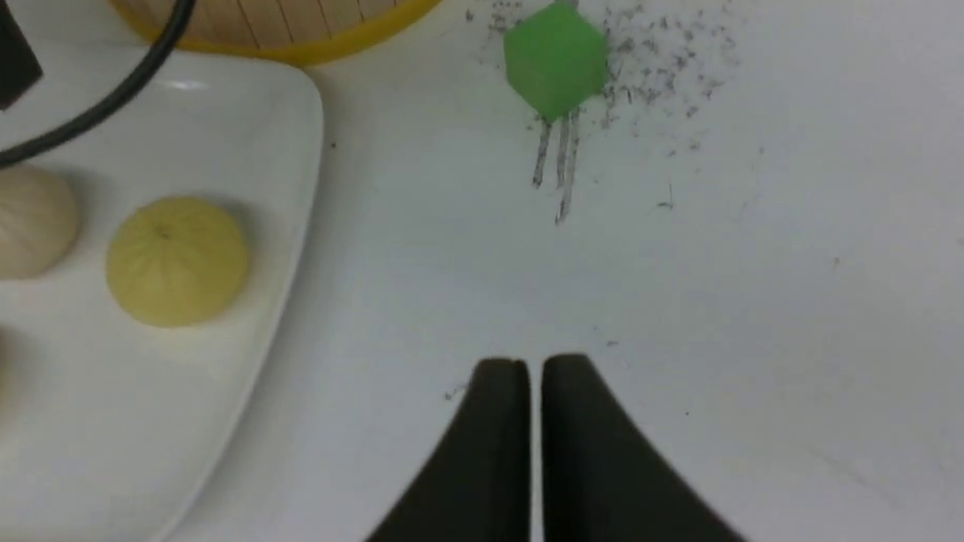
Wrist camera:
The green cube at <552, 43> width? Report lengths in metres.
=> Best guess: 0.048 m.
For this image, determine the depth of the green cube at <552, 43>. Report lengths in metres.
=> Roughly 0.425 m from the viewpoint.
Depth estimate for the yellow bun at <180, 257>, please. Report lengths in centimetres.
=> Estimated at 37.3 cm.
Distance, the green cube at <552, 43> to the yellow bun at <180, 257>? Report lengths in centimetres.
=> Roughly 18.3 cm.
